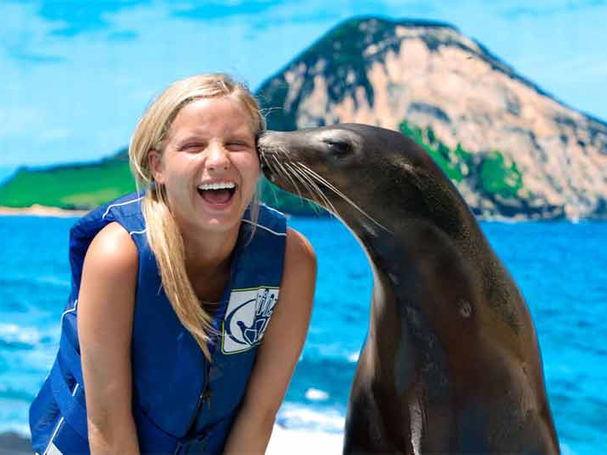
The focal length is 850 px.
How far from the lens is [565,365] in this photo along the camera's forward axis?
14036mm

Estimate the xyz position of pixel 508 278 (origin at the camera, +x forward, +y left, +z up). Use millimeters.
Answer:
(2307, -559, -140)

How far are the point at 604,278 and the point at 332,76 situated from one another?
28464 mm

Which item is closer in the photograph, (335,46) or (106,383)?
(106,383)

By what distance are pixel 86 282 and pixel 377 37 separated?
166 ft

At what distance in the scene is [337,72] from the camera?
175 feet

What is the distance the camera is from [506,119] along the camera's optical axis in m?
47.8

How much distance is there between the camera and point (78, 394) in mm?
2396

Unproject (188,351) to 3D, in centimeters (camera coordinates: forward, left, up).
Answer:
(230, 31, -34)

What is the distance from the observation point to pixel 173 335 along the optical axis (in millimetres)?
2290

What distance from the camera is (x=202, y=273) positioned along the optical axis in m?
2.42

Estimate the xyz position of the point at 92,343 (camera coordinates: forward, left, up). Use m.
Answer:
(2.23, 0.55, -0.31)

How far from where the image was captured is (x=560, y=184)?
51992 mm

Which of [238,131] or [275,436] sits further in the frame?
[275,436]

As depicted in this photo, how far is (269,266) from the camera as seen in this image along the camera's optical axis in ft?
7.77

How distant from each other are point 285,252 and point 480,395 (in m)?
0.67

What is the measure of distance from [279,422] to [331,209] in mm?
5994

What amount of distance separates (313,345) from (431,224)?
12039mm

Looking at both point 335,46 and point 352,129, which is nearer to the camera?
point 352,129

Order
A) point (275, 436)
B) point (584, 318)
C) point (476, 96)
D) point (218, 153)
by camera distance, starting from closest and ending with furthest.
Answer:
1. point (218, 153)
2. point (275, 436)
3. point (584, 318)
4. point (476, 96)

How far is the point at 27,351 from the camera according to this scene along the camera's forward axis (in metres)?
13.4

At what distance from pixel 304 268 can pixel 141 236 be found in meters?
0.49

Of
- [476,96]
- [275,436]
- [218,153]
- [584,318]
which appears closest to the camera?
[218,153]
